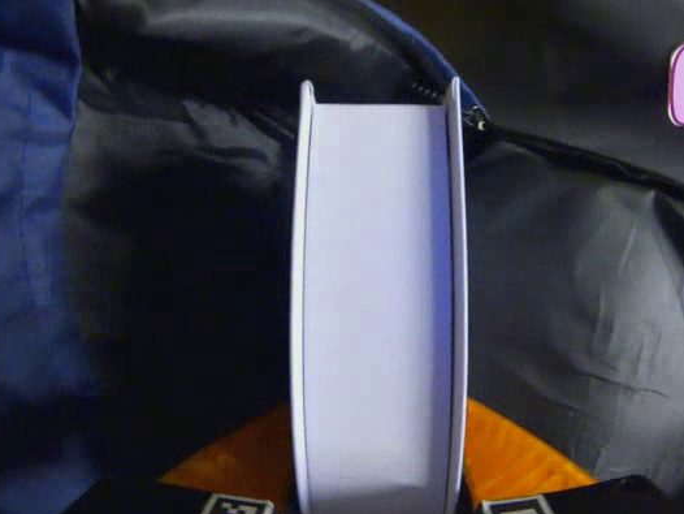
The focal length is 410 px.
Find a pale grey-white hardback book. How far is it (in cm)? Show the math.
Position in the image: (376, 324)
Edges: (291, 355), (466, 355)
Span in pixels = 466 − 291 = 175 px
True span ≈ 4.1 cm
Distance = focal length × true span / span in pixels = 410 × 4.1 / 175 = 9.6 cm
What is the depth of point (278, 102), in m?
0.161
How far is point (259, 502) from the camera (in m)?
0.066
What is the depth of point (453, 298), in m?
0.094
